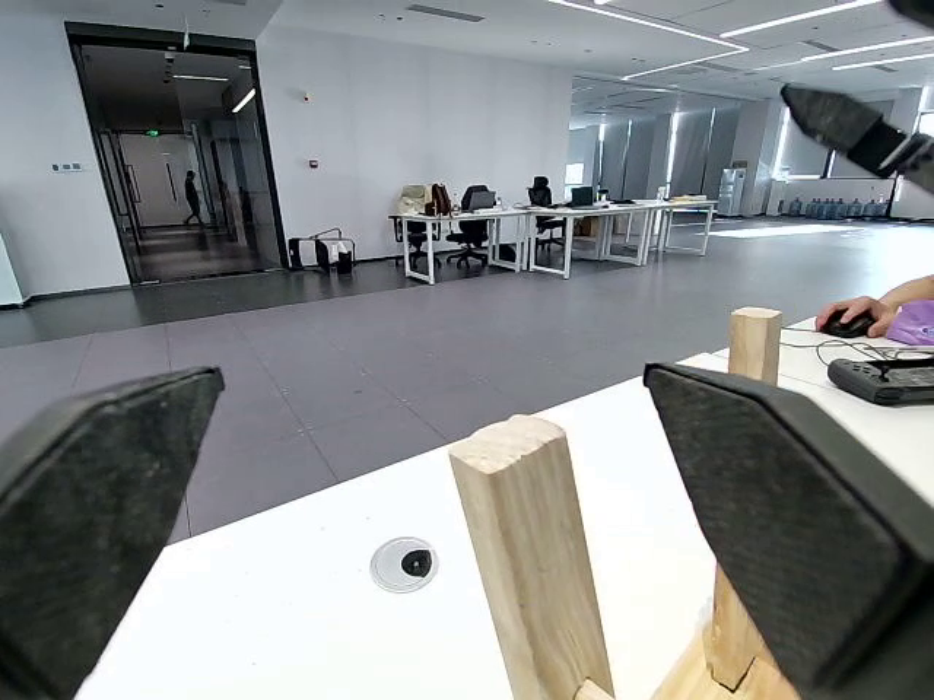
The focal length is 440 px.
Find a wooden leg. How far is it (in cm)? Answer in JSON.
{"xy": [514, 473], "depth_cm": 10.1}
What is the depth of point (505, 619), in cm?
11.4
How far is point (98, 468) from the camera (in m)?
0.063
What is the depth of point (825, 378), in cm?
75.6
